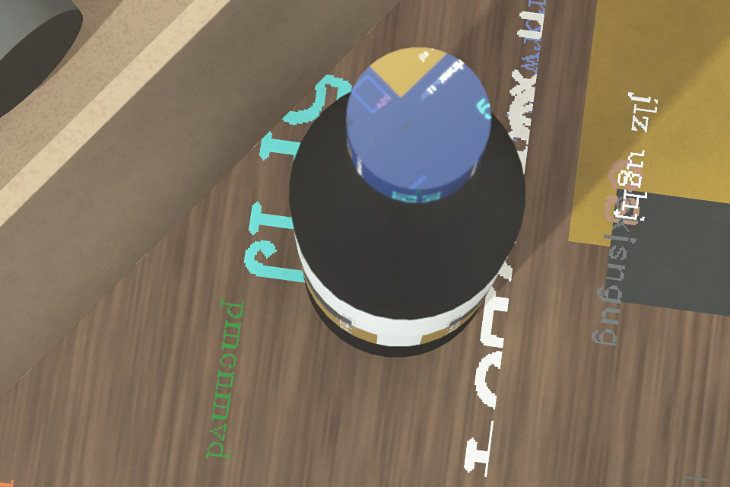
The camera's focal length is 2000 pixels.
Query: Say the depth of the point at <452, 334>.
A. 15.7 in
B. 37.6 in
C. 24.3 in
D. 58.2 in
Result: C. 24.3 in
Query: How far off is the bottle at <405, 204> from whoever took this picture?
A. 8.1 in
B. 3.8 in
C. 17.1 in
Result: C. 17.1 in
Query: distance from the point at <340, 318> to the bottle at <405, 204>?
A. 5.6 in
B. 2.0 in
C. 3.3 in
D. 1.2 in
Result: A. 5.6 in
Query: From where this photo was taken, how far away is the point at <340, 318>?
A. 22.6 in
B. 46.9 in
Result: A. 22.6 in
